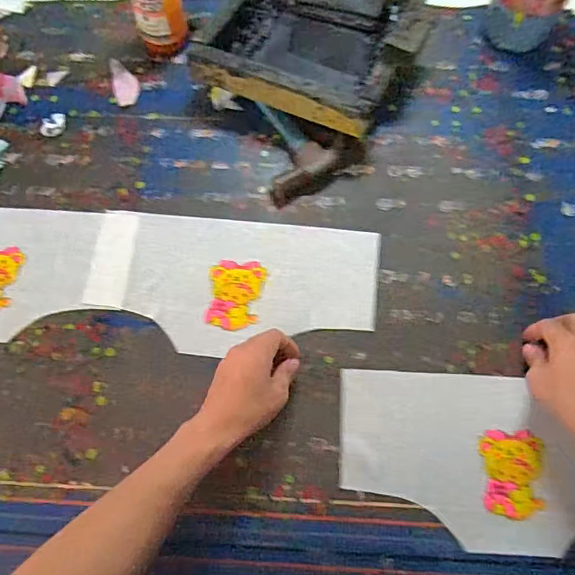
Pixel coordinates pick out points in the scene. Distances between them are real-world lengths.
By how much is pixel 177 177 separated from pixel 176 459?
15.28 inches

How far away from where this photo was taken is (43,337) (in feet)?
1.894

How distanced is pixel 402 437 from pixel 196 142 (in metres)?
0.462

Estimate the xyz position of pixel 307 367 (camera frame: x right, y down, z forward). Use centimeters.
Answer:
(2.2, 9.1, 56.0)

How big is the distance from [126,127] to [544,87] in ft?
1.884

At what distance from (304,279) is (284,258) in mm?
38

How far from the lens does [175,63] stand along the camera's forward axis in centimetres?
72.9

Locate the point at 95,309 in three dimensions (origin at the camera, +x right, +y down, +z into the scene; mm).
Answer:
(-229, 27, 589)

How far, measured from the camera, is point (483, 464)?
20.11 inches

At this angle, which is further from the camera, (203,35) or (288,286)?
(203,35)

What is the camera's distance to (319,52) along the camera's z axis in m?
0.719

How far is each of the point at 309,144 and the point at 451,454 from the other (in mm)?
411

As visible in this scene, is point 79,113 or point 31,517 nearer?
point 31,517

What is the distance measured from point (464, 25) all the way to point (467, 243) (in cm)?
34.3

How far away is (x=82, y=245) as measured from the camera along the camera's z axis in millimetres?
616

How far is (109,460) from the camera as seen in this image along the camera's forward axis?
51.7 cm

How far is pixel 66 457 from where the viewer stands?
52.2 centimetres

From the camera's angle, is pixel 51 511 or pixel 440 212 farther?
pixel 440 212

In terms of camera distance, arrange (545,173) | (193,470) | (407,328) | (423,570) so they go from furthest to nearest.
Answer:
(545,173) → (407,328) → (423,570) → (193,470)

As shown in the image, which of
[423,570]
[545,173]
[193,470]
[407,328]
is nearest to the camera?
[193,470]

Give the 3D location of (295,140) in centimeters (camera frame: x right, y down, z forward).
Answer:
(1.0, -19.0, 66.3)

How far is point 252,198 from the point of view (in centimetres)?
64.6

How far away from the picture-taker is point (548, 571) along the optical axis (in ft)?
1.546
